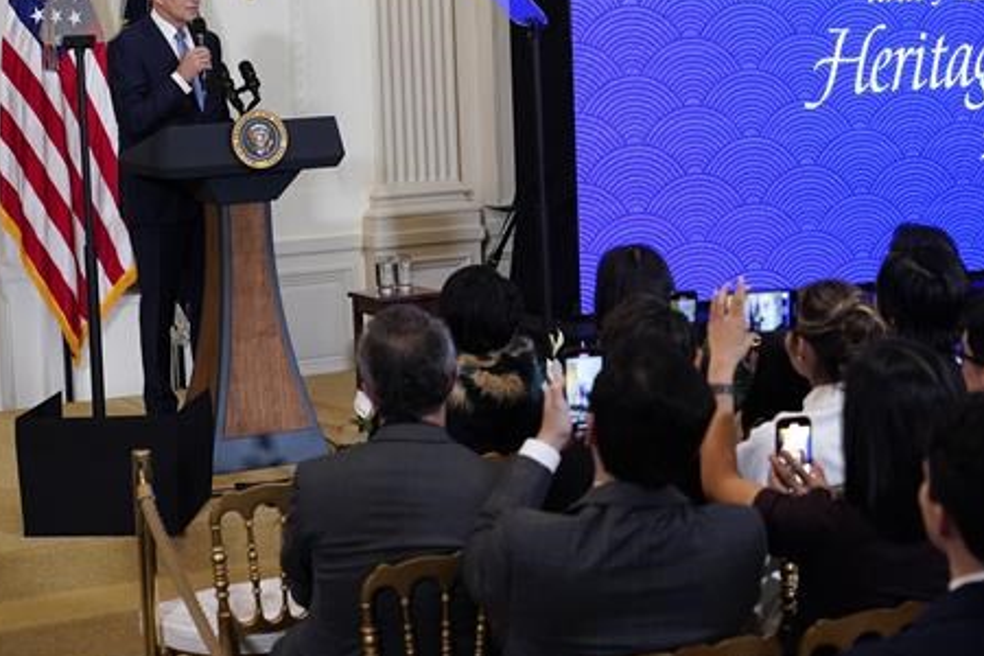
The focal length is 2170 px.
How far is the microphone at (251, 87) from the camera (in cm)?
757.6
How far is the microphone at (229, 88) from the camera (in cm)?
753.4
